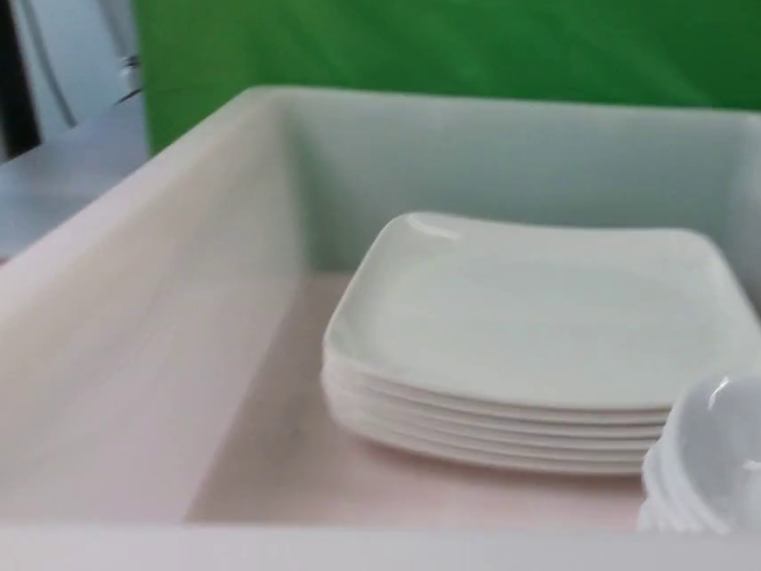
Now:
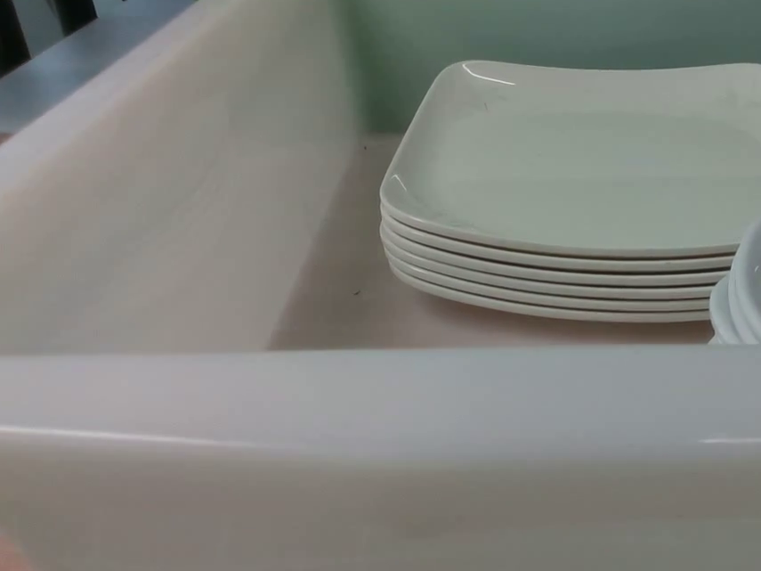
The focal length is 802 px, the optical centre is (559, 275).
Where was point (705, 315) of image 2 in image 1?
[637, 474]
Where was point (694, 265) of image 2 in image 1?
[627, 421]
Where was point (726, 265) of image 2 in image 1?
[658, 425]
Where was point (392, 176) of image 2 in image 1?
[337, 321]
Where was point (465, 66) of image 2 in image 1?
[413, 217]
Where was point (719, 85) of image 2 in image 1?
[651, 247]
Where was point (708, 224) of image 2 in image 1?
[640, 380]
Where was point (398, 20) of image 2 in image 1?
[351, 167]
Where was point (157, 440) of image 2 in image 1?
out of view
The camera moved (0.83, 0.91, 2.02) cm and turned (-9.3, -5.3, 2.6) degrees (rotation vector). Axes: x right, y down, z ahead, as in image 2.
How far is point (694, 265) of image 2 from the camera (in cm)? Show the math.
Same point in image 1: (627, 421)
Lens distortion: small
Corrected for the turn = (627, 421) rotated by (9.3, 5.3, -2.6) degrees = (705, 285)
Disparity in y = 285 − 265 = 20 px
Pixels from centre = 285 − 275 = 10 px
Depth = (focal length × move down − pixels from centre × move ahead) / disparity = (802 × 0.91 − 10 × 2.02) / 20 = (729.82 − 20.2) / 20 = 709.62 / 20 = 35.5 cm
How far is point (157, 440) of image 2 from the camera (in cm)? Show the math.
Same point in image 1: out of view, so can't triangulate
Depth by eye ≈ 14.1 cm
